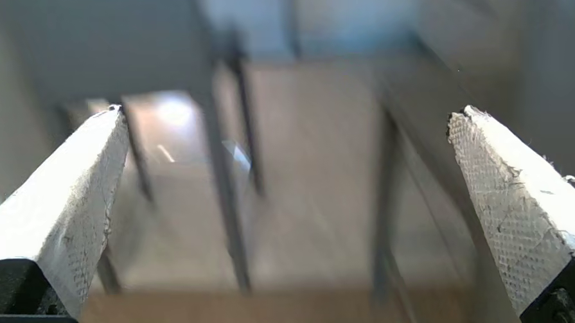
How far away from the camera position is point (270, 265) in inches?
45.02

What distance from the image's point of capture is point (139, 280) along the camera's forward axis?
1.109 metres

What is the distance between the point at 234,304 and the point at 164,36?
66.7 cm

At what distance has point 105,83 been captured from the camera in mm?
743

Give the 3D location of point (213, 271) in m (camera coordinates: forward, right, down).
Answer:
(1.131, -0.203, 0.298)

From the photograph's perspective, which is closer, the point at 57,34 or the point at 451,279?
the point at 57,34

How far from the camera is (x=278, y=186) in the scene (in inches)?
57.43

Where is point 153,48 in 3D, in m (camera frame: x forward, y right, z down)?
(0.708, -0.237, -0.200)

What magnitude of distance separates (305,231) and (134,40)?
2.508 feet

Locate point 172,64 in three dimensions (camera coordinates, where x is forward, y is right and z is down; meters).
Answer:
(0.725, -0.207, -0.174)

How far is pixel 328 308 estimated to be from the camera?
3.347ft

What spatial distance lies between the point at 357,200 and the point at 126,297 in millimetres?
746

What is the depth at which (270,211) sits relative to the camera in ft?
4.410

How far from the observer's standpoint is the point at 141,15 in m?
0.677

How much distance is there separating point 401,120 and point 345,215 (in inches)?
27.57

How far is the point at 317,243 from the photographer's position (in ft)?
3.971

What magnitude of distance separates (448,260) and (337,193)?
1.318 feet

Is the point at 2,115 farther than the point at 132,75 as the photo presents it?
Yes

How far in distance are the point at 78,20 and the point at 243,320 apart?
2.429ft

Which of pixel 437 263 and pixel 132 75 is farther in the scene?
pixel 437 263

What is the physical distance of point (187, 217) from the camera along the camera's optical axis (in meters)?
1.333
